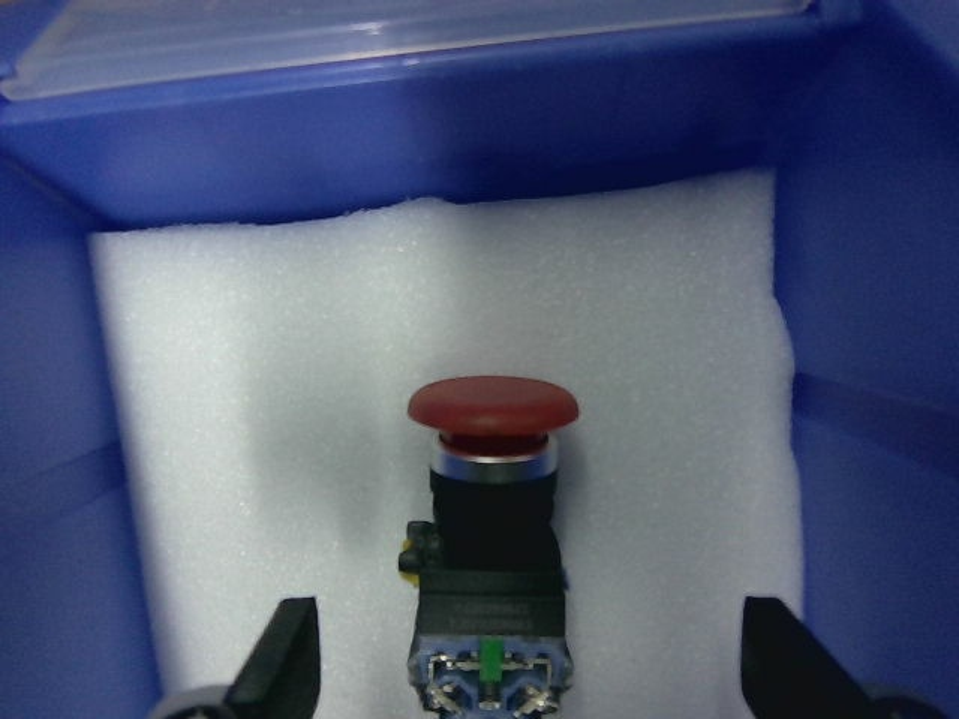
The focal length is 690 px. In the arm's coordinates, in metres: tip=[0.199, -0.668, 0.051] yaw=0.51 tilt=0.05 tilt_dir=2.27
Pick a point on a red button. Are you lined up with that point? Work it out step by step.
Red button: at (493, 511)
Spot straight below the gripper: (537, 611)
Gap right in the image ≈ -0.009 m
Gap up in the image ≈ 0.025 m
Image right, in the arm's axes = (cos(yaw), sin(yaw)) = (cos(0.51), sin(0.51)) = (0.873, 0.488)
Image up, in the arm's axes = (-sin(yaw), cos(yaw)) = (-0.488, 0.873)
Move = gap right × image right + gap up × image up = -0.009 × (0.873, 0.488) + 0.025 × (-0.488, 0.873) = (-0.020, 0.017) m
Goal = tip + move = (0.199, -0.668) + (-0.020, 0.017) = (0.179, -0.651) m
Length of the move = √((-0.020)² + 0.017²) = 0.026 m
Lined up (within 0.02 m)? 0.026 ≥ 0.02, so no
